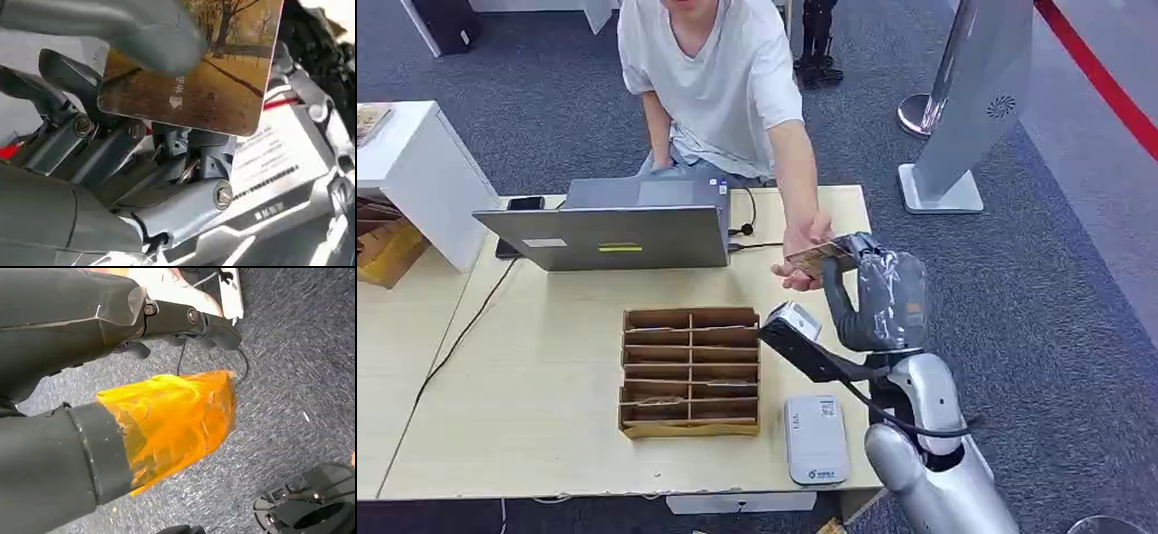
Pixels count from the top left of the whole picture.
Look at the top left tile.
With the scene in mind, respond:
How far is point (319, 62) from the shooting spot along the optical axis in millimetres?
1883

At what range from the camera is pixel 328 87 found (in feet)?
6.057

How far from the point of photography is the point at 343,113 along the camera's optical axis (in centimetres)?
180.5

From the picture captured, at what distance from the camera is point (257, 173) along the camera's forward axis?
6.519 metres

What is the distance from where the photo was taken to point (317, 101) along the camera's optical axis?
1.756m

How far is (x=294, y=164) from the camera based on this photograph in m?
6.547

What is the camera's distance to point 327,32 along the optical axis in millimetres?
2015

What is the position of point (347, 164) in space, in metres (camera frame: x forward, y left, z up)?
(1.773, -0.798, -0.146)

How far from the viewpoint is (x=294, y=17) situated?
1938mm

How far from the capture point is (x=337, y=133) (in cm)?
177.3
